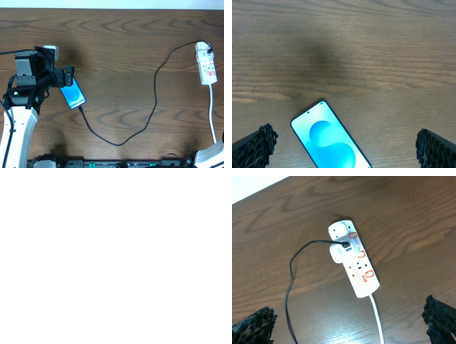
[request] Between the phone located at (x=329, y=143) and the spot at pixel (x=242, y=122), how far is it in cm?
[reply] 15.4
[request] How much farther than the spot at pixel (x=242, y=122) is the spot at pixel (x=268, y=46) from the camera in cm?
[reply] 4.9
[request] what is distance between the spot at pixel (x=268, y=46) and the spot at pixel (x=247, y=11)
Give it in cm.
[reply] 10.1
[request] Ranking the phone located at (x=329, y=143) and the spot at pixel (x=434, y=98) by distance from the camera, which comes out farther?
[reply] spot at pixel (x=434, y=98)
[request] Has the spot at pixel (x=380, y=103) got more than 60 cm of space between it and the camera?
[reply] No.
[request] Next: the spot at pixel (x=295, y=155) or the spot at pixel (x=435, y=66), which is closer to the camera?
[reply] spot at pixel (x=295, y=155)
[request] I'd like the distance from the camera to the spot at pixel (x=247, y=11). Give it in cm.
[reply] 32.6
